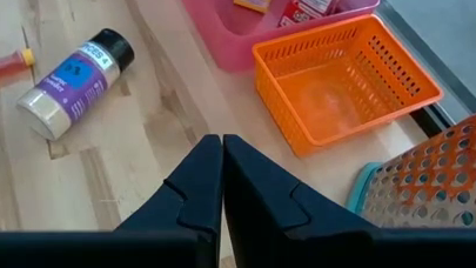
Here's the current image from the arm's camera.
Say which is more distant from the camera: the purple-labelled jar at 55,104 or the orange basket at 342,80. -> The orange basket
I'm about to grab the purple-labelled jar at 55,104. How wide is it (cm)? -> 4.4 centimeters
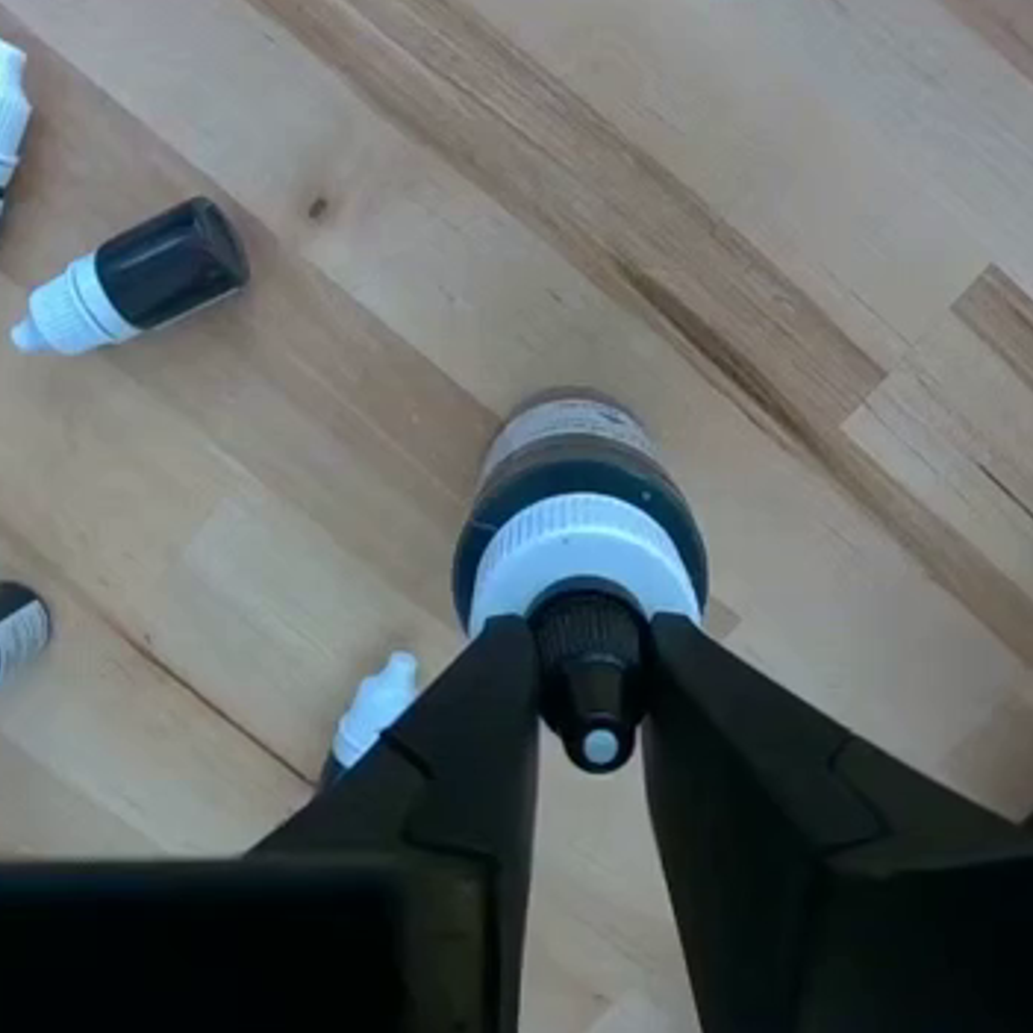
I'm about to grab the small dropper bottle at 163,269. How wide is it (cm)? -> 1.7 centimeters
